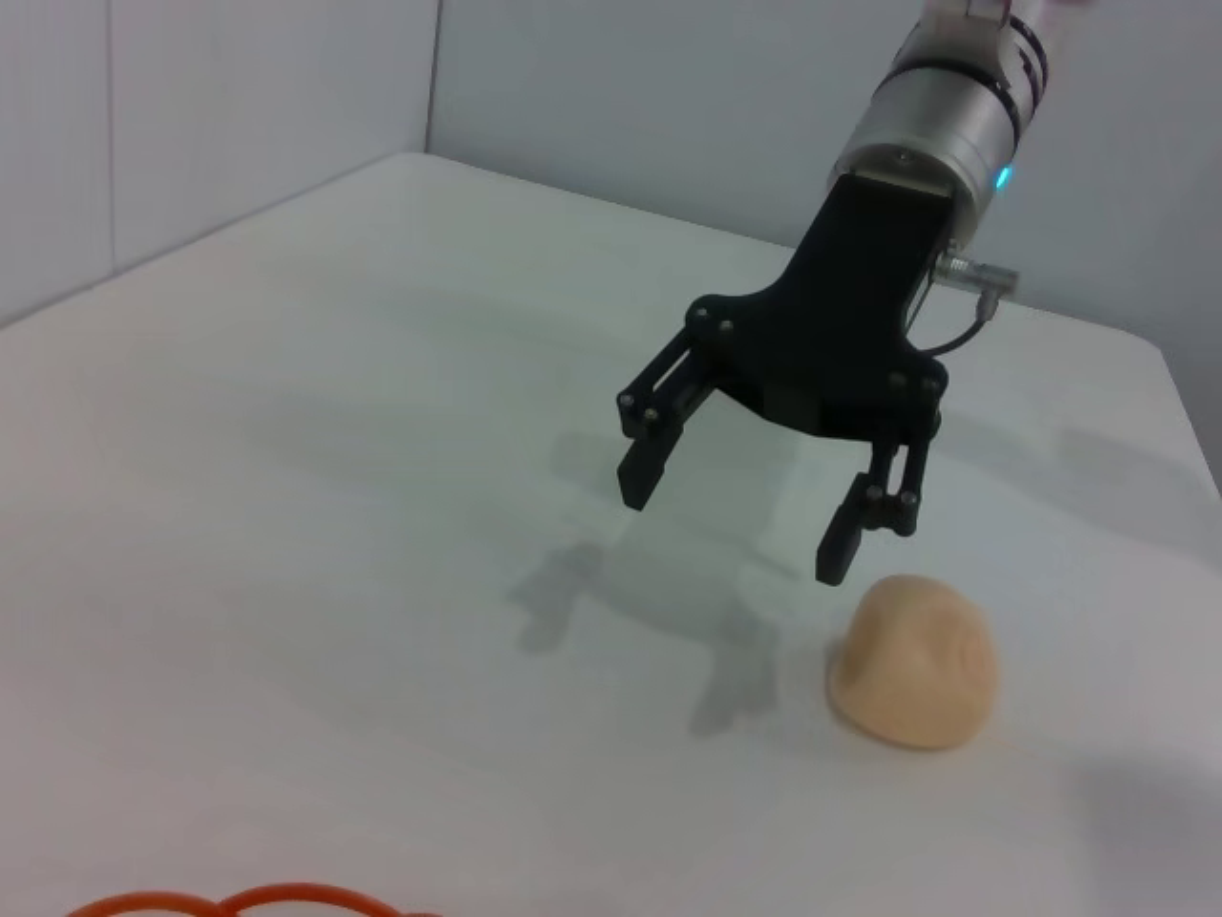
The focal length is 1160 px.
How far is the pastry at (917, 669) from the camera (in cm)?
41.2
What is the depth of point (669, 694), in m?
0.405
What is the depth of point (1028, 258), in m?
0.863
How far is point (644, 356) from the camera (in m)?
0.658
